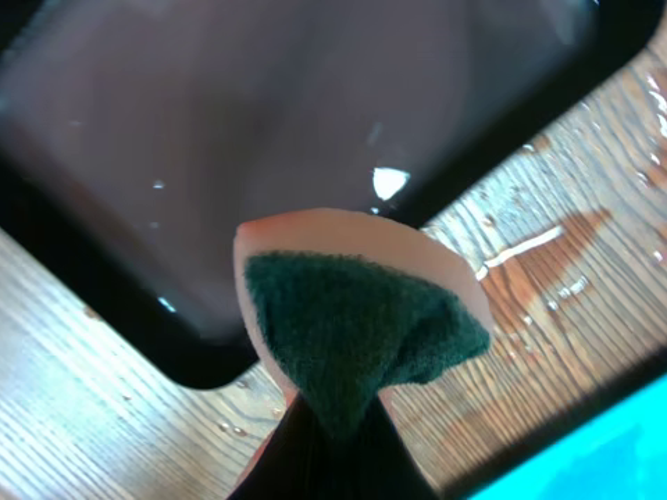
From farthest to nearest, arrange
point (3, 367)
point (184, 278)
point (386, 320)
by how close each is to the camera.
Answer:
point (3, 367) → point (184, 278) → point (386, 320)

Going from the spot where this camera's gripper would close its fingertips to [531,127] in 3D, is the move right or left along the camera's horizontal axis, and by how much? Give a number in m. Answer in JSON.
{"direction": "right", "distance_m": 0.086}

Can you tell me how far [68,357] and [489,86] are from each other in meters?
0.272

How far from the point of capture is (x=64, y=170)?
22.2 cm

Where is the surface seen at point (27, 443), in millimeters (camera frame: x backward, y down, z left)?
(-279, 121, 192)

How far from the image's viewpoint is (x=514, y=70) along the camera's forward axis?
0.211 metres

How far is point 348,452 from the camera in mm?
74

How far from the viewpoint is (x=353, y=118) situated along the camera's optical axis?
21.7cm

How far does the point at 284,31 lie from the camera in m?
0.205

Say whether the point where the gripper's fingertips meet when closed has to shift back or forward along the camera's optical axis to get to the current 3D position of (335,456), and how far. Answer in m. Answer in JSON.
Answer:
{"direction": "back", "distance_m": 0.021}

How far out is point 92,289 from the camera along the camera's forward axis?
21.4 cm

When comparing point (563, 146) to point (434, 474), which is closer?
point (563, 146)

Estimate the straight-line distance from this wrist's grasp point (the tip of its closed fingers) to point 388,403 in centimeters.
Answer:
19.0

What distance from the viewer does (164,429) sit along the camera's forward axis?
0.910 feet

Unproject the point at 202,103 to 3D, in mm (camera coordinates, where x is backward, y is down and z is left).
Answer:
(-214, -69, 62)

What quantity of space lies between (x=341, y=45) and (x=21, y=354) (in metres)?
0.247

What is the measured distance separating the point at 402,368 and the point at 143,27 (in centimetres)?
19.6

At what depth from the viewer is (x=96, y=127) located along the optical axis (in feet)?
0.710

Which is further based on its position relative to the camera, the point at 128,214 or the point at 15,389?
the point at 15,389

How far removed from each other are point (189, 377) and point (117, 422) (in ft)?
0.304

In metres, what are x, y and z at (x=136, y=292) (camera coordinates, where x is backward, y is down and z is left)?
(-0.237, 0.022, 0.103)

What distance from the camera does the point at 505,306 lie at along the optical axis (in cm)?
25.4

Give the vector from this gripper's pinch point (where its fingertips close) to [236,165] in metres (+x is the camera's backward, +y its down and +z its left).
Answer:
(-0.128, -0.076, 0.047)

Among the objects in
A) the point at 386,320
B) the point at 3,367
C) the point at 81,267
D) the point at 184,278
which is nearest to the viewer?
the point at 386,320

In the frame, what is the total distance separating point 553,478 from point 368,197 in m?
0.225

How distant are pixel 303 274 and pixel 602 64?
178mm
